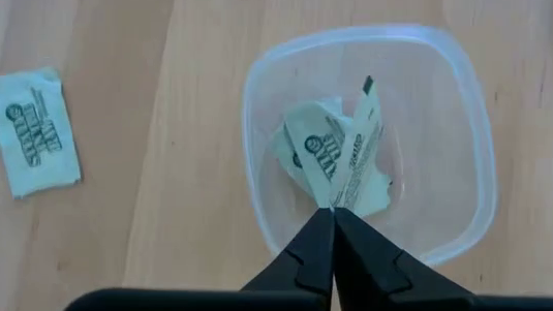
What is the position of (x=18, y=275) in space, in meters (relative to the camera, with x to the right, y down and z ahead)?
(-0.123, 0.057, 0.161)

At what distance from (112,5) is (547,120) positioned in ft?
0.78

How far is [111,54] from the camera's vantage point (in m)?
0.17

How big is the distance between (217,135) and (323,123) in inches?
2.09

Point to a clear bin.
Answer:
(442,111)

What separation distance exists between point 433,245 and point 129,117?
16.5 centimetres

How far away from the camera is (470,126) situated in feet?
0.56

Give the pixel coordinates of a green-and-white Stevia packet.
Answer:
(358, 146)

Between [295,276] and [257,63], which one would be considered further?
[257,63]

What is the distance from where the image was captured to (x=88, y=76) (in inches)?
6.83

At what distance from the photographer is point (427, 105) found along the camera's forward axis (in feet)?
0.56

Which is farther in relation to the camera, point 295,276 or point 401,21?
point 401,21

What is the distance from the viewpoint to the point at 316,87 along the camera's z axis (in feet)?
0.57

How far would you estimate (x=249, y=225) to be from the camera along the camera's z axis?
0.16 metres

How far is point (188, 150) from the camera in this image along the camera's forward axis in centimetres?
16.9

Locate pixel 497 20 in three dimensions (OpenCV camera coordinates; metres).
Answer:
(0.119, -0.073, 0.176)

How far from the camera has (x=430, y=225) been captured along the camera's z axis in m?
0.16

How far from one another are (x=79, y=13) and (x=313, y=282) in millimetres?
187

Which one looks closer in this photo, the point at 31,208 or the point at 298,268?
the point at 298,268
